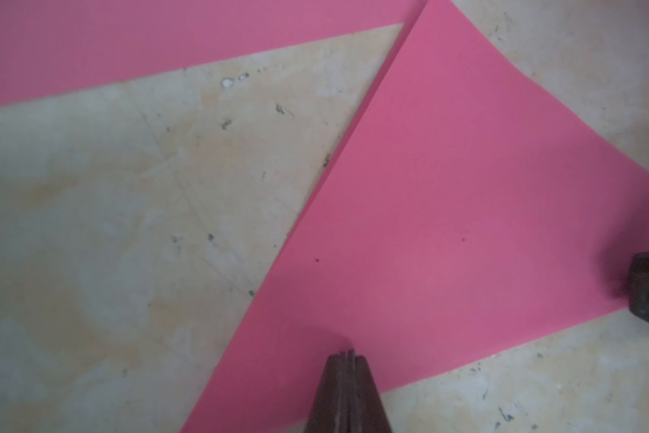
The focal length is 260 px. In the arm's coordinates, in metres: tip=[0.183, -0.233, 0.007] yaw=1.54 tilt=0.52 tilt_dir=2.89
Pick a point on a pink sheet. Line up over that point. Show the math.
Pink sheet: pixel (58, 34)
Where the gripper would land: (336, 358)
Error right in the picture ~ -0.092 m
Error up in the picture ~ 0.107 m
Picture right, in the arm's axes = (cos(yaw), sin(yaw)) = (cos(1.54), sin(1.54)) = (0.031, 1.000)
Picture up, in the arm's axes = (-sin(yaw), cos(yaw)) = (-1.000, 0.031)
Move = error right * picture right + error up * picture up = -0.092 * (0.031, 1.000) + 0.107 * (-1.000, 0.031) = (-0.110, -0.089) m
Goal = tip + move = (0.183, -0.233) + (-0.110, -0.089) = (0.073, -0.322) m
Distance to move = sqrt((-0.110)**2 + (-0.089)**2) = 0.141 m
Lined up before the move (within 0.02 m)? 0.141 >= 0.02, so no
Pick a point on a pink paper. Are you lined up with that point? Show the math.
Pink paper: pixel (471, 231)
Where the gripper would land: (336, 358)
Error right in the picture ~ 0.054 m
Error up in the picture ~ 0.044 m
Picture right, in the arm's axes = (cos(yaw), sin(yaw)) = (cos(1.54), sin(1.54)) = (0.031, 1.000)
Picture up, in the arm's axes = (-sin(yaw), cos(yaw)) = (-1.000, 0.031)
Move = error right * picture right + error up * picture up = 0.054 * (0.031, 1.000) + 0.044 * (-1.000, 0.031) = (-0.042, 0.055) m
Goal = tip + move = (0.183, -0.233) + (-0.042, 0.055) = (0.141, -0.178) m
Distance to move = sqrt((-0.042)**2 + 0.055**2) = 0.069 m
Lined up (within 0.02 m)? 0.069 >= 0.02, so no
